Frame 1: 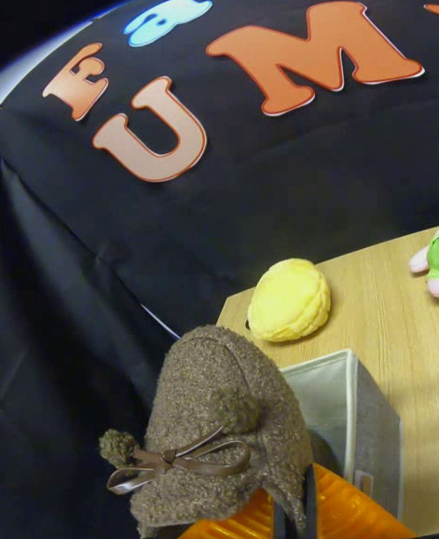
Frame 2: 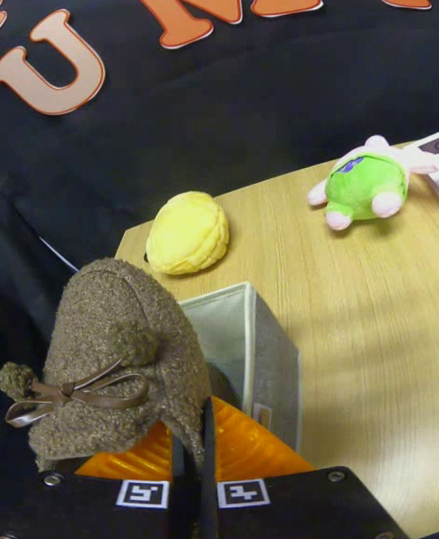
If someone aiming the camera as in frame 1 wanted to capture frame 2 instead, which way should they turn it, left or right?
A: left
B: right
B
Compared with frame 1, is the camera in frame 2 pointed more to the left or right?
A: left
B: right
B
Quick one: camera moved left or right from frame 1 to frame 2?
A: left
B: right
B
